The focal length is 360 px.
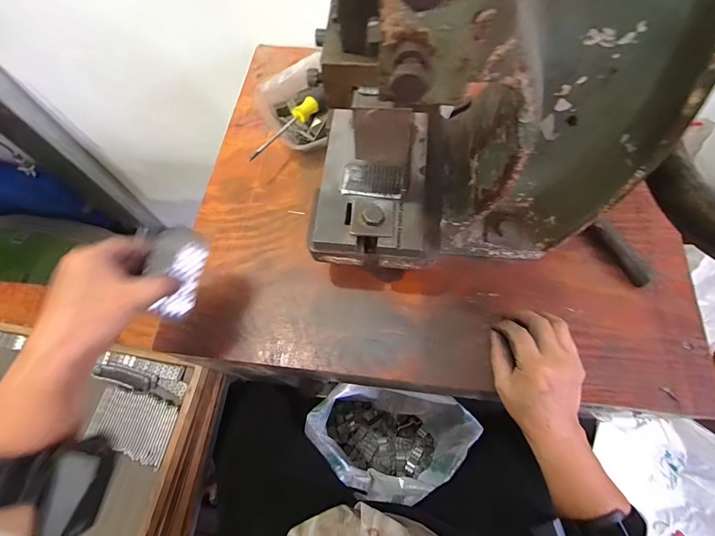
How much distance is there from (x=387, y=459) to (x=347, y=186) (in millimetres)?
751

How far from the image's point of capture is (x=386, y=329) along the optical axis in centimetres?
40.0

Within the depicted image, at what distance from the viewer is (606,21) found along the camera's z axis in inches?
9.10

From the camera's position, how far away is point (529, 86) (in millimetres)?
213

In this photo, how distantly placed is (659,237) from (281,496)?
0.850 meters

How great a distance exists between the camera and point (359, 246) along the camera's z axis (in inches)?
13.56

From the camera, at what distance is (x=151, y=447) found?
1.622 ft

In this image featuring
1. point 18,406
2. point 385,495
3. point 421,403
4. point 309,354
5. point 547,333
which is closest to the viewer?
point 18,406

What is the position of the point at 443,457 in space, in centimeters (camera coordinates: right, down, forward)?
(17.6, 38.6, 72.4)

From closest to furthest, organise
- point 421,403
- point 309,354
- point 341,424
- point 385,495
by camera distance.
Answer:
point 309,354
point 385,495
point 421,403
point 341,424

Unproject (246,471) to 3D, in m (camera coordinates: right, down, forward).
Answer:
(-0.250, 0.460, 0.811)

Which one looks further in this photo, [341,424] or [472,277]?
[341,424]

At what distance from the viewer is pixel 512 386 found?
1.117ft

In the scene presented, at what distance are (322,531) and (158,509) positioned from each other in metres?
0.253

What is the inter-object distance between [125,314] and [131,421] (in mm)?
322

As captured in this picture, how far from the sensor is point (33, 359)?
24.9cm

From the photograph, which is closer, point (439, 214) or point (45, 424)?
point (45, 424)

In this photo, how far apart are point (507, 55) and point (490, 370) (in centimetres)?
29.1

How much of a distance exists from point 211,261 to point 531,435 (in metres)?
0.393

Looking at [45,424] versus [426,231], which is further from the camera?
[426,231]

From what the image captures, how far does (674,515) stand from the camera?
71.5 centimetres

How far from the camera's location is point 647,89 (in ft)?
0.884

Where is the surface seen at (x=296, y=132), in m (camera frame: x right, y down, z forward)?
(-0.084, -0.186, 0.491)
